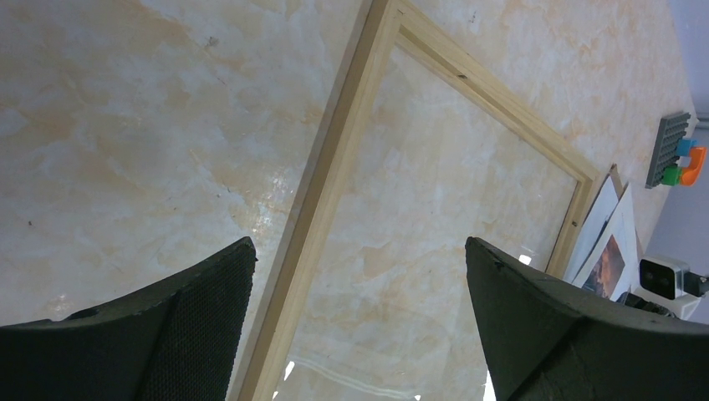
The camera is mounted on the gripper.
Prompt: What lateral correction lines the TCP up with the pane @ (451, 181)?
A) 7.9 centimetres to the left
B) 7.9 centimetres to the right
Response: B

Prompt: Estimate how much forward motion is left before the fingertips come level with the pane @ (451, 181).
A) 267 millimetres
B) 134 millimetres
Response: B

